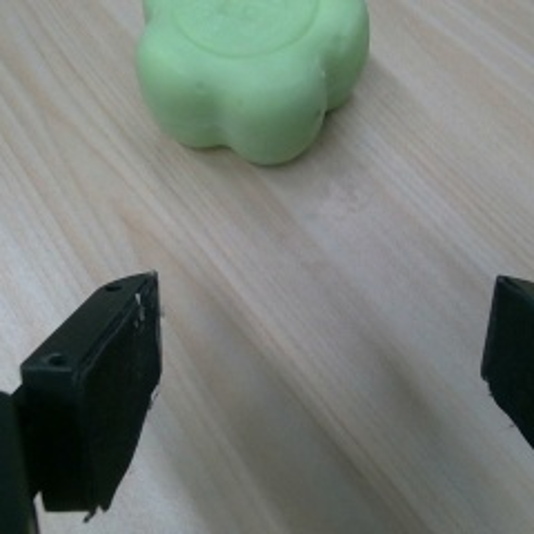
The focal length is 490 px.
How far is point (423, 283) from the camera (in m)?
0.137
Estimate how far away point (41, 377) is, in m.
0.062
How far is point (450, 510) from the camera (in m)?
0.120
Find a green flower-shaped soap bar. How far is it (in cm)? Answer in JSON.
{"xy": [250, 63], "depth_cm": 11.8}
